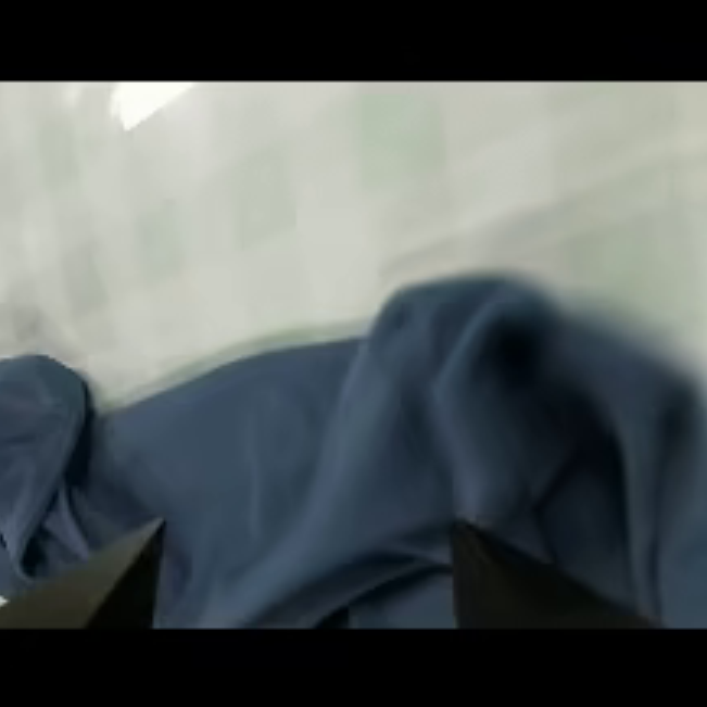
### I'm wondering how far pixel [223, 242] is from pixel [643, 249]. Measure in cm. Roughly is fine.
20 cm

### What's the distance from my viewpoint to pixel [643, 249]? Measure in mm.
I'd estimate 250 mm.

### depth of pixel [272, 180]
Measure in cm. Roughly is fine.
Depth: 35 cm.

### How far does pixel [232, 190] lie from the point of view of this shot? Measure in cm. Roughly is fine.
Its depth is about 37 cm.

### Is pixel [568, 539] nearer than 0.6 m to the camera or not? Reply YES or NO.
YES.

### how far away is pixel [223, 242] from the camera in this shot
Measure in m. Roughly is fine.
It's roughly 0.38 m from the lens.

